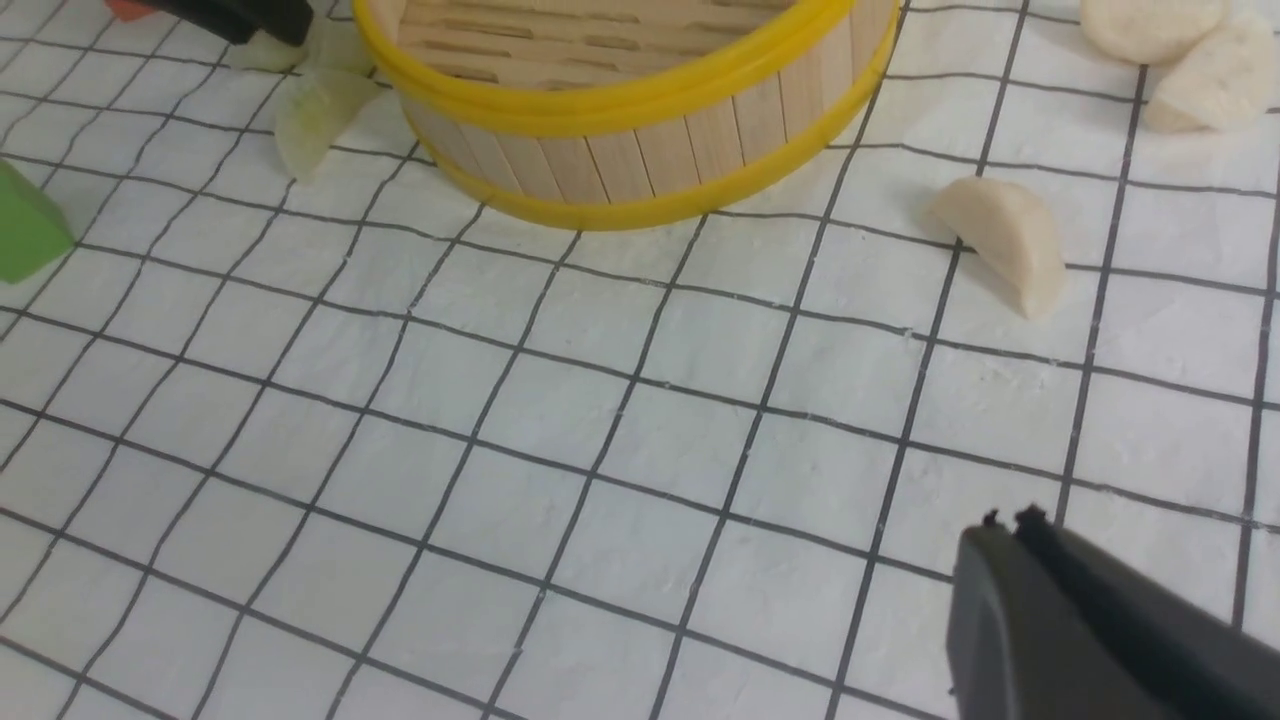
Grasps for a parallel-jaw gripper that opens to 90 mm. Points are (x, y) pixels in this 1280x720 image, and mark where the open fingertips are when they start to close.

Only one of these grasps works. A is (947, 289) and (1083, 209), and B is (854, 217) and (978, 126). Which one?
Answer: A

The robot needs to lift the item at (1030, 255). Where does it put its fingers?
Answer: [[950, 273], [1057, 204]]

